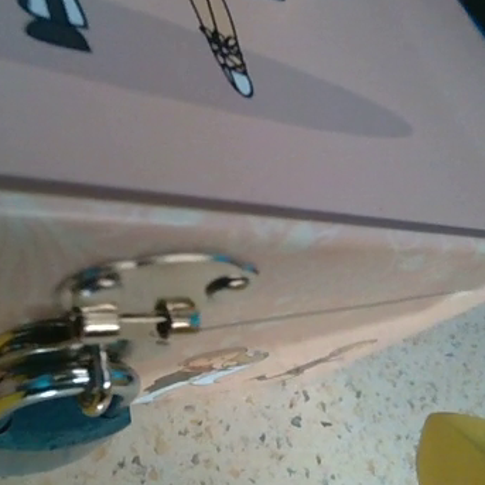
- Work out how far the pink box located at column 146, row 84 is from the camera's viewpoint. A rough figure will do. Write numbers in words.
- sixty-nine millimetres
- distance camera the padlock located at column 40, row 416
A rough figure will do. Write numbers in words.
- eighty millimetres
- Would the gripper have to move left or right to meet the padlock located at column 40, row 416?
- left
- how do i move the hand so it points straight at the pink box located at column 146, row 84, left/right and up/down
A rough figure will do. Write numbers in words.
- five millimetres left; fifty-nine millimetres up
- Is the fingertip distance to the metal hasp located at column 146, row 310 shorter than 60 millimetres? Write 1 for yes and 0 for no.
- 1
